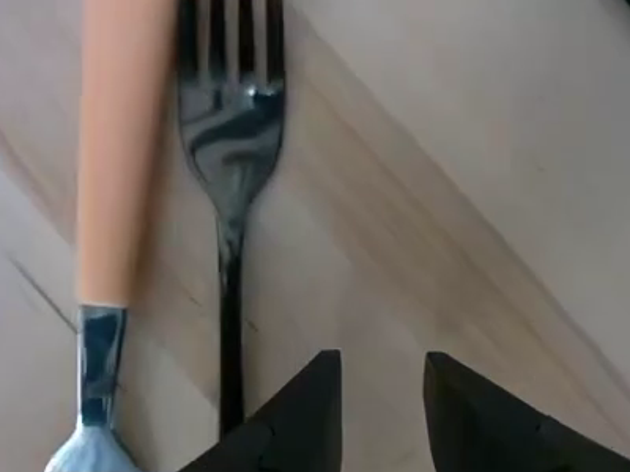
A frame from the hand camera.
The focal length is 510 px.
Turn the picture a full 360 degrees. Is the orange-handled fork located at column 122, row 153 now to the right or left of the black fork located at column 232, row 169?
Left
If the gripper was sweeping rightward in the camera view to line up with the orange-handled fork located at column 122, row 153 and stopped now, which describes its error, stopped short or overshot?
Overshot
